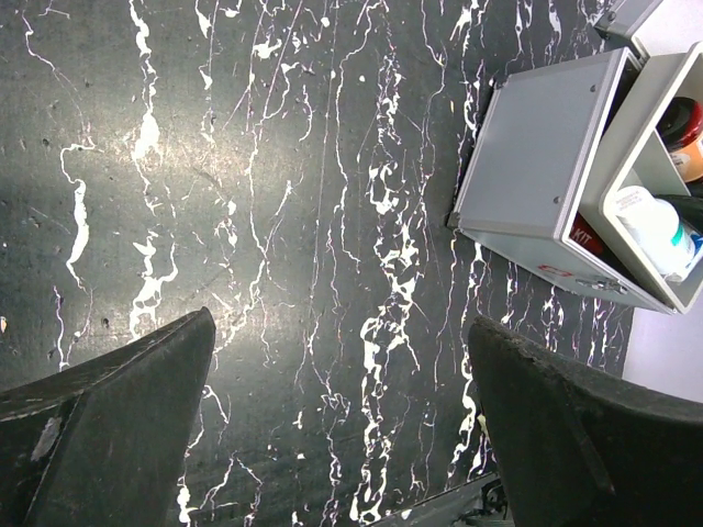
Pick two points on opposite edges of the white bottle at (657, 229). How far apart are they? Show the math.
Actual size ≈ 3.7 cm
Endpoints: (638, 244), (676, 215)
Apparent size = √((676 - 638)² + (244 - 215)²) = 48 px
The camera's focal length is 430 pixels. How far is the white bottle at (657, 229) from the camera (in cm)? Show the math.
Depth = focal length · actual size / apparent size = 430 · 3.7 / 48 = 33.1 cm
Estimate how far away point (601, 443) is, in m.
0.07
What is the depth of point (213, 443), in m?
0.32
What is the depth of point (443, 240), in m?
0.42
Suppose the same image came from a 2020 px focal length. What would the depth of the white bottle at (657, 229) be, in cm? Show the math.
Depth = focal length · actual size / apparent size = 2020 · 3.7 / 48 = 155.7 cm
